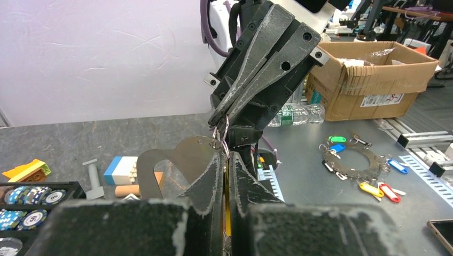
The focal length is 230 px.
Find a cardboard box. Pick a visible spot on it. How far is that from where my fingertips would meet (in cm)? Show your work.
Where the fingertips would meet: at (227, 157), depth ≈ 14.9 cm
Cardboard box: at (368, 92), depth ≈ 65.2 cm
Ahead = object depth - fingertip depth = 65.2 - 14.9 = 50.3 cm
Right of the fingertips ≈ 39.7 cm
Down from the fingertips ≈ -12.3 cm
Total distance = sqrt(ahead^2 + right^2 + down^2) = sqrt(50.3^2 + 39.7^2 + (-12.3)^2) = 65.2 cm
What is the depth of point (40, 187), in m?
0.448
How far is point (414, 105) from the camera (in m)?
2.482
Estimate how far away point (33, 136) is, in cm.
69.6
